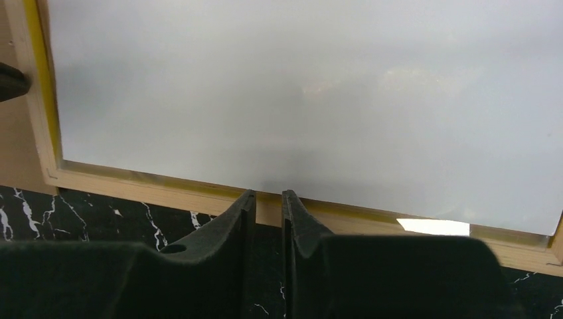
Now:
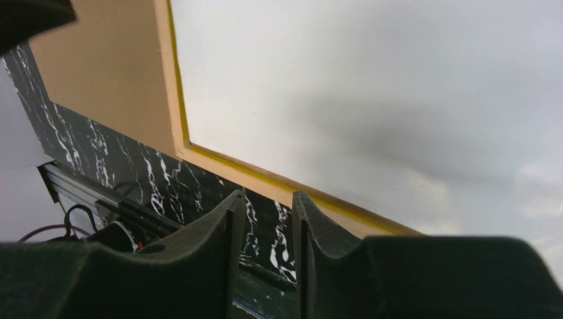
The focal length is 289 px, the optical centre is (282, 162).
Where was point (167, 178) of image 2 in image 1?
[35, 227]
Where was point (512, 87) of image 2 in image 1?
[421, 29]
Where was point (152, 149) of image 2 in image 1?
[8, 188]
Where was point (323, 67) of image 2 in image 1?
[232, 37]
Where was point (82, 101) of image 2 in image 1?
out of view
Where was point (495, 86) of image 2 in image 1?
[406, 30]
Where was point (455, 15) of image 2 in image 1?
out of view
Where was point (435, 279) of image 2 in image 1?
on the gripper
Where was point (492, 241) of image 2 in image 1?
on the gripper
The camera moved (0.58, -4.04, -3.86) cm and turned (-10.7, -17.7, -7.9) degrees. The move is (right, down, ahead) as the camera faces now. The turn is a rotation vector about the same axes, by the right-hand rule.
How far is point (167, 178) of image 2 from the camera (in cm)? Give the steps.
Match in image 1: (35, 227)
Lens distortion: small
Corrected for the turn = (35, 227) rotated by (10.7, 17.7, 7.9) degrees = (161, 143)
Disparity in y = 143 - 178 = -35 px
Pixels from centre = 143 - 162 = -19 px
Depth = (focal length * move down - pixels from centre * move ahead) / disparity = (289 * (-4.04) - (-19) * (-3.86)) / (-35) = (-1167.56 - 73.34) / (-35) = -1240.9 / (-35) = 35.5 cm
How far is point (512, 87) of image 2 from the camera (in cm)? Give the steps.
Match in image 1: (421, 29)
Lens distortion: small
Corrected for the turn = (421, 29) rotated by (10.7, 17.7, 7.9) degrees = (618, -56)
Disparity in y = -56 - 87 = -143 px
Pixels from centre = -56 - 162 = -218 px
Depth = (focal length * move down - pixels from centre * move ahead) / disparity = (289 * (-4.04) - (-218) * (-3.86)) / (-143) = (-1167.56 - 841.48) / (-143) = -2009.04 / (-143) = 14.0 cm
